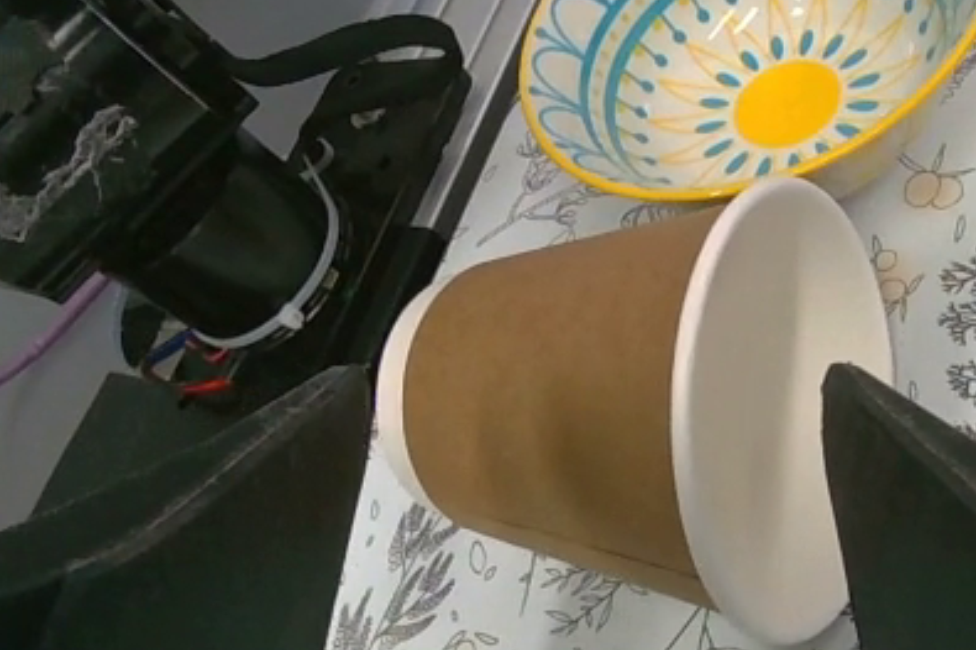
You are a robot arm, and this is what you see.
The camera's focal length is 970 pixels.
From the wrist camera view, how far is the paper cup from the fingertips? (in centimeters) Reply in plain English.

roughly 2.0 cm

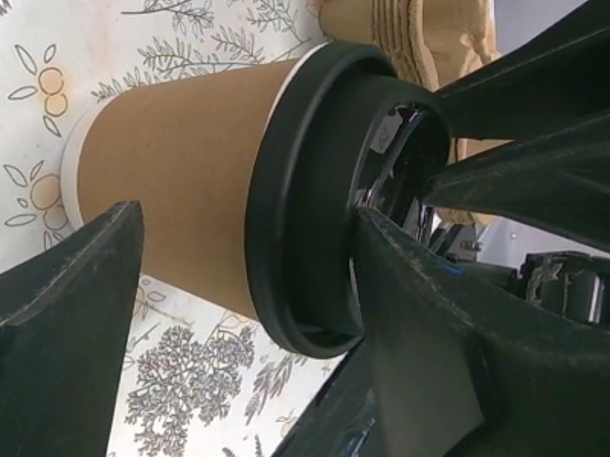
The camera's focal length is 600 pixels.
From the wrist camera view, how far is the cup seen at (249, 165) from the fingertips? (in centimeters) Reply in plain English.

roughly 1.7 cm

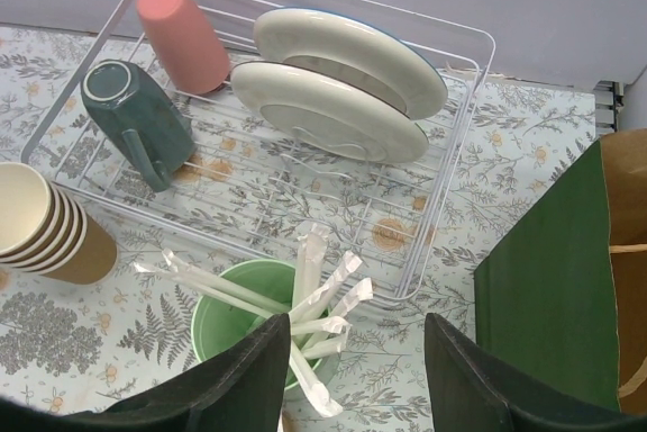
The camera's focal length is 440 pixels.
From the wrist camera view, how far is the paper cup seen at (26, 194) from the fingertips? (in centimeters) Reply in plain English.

roughly 37.6 cm

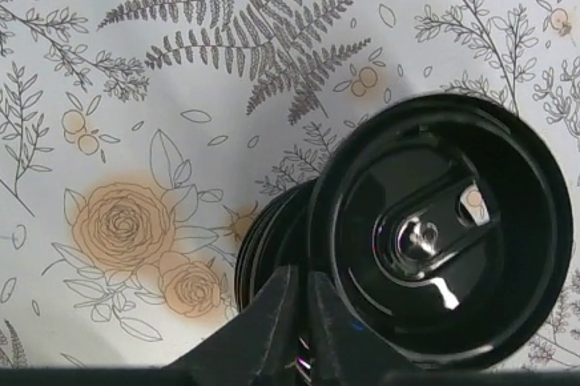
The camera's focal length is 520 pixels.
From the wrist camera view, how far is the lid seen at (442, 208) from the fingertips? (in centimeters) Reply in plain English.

roughly 5.3 cm

